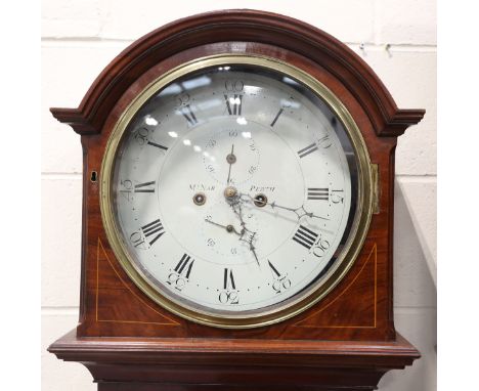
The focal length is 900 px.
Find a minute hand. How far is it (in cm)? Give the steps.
Location: (289, 209)
Edge pixels: (242, 196), (329, 219)
Size in the image = √((329 - 242)² + (219 - 196)²) = 90 px
True size ≈ 12.6 cm
Depth = focal length × true size / size in the image = 900 × 12.6 / 90 = 126.0 cm
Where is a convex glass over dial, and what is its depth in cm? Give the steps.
Location: (234, 191)
Edge pixels: (204, 322), (265, 60)
Size in the image = √((265 - 204)² + (322 - 60)²) = 269 px
True size ≈ 37.8 cm
Depth = focal length × true size / size in the image = 900 × 37.8 / 269 = 126.5 cm
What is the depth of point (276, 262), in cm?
126.0
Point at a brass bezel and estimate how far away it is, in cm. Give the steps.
Location: (306, 294)
Edge pixels: (103, 159), (365, 232)
Size in the image = √((365 - 103)² + (232 - 159)²) = 272 px
True size ≈ 37.7 cm
Depth = focal length × true size / size in the image = 900 × 37.7 / 272 = 124.7 cm
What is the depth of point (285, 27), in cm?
124.1
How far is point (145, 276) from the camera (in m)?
1.249
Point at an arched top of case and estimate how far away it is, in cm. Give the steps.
Location: (241, 31)
Edge pixels: (53, 107), (422, 111)
Size in the image = √((422 - 53)² + (111 - 107)²) = 369 px
True size ≈ 51.1 cm
Depth = focal length × true size / size in the image = 900 × 51.1 / 369 = 124.6 cm
